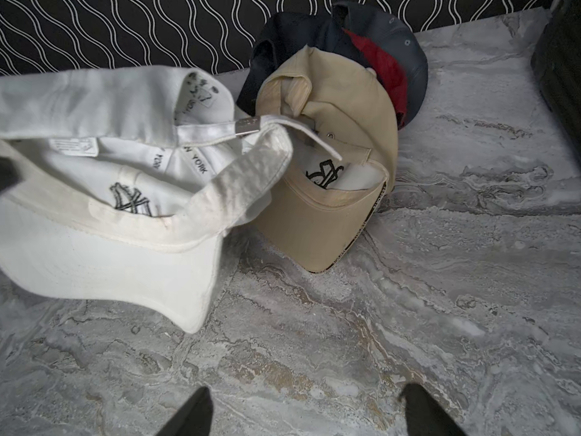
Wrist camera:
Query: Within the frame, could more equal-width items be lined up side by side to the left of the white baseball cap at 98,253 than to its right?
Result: no
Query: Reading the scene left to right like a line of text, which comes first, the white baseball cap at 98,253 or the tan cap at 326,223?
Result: the white baseball cap
